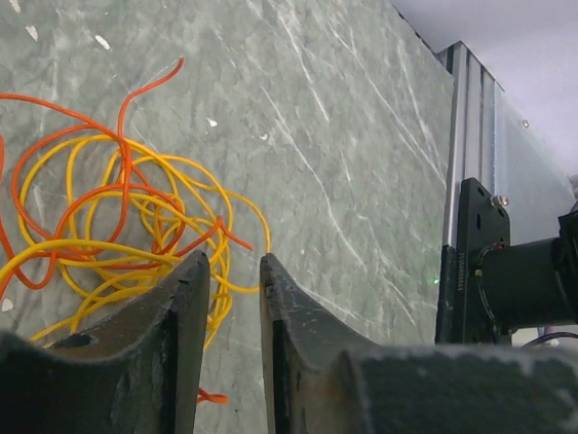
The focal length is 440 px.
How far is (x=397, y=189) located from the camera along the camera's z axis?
0.34 m

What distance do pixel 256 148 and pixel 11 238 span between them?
137mm

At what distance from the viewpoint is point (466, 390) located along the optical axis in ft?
0.11

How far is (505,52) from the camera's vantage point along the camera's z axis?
1.688ft

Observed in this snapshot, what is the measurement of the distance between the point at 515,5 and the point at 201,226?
0.44 meters

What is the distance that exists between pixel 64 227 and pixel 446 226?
298mm

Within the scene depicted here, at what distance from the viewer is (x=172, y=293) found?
10.4 centimetres

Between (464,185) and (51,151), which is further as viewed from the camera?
(464,185)

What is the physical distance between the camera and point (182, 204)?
0.686 feet

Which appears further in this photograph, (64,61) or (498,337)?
(498,337)

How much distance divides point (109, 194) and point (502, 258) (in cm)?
28.8

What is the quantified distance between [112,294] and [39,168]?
0.194ft

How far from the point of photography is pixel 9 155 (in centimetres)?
16.4

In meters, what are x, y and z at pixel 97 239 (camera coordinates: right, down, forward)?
(-0.080, 0.009, 0.179)

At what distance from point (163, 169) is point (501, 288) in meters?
0.26

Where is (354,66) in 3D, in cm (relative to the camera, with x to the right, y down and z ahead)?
(5.1, -11.8, 35.1)

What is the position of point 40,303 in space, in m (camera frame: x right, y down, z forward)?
(-0.093, 0.032, 0.158)

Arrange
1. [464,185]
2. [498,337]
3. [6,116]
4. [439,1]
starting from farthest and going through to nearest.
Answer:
1. [439,1]
2. [464,185]
3. [498,337]
4. [6,116]

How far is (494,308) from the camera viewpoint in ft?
1.12

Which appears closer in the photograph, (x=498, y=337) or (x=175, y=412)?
(x=175, y=412)

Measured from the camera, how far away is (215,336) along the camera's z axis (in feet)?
0.67

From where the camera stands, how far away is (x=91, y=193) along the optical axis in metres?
0.17

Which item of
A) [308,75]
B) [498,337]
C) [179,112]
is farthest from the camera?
[498,337]
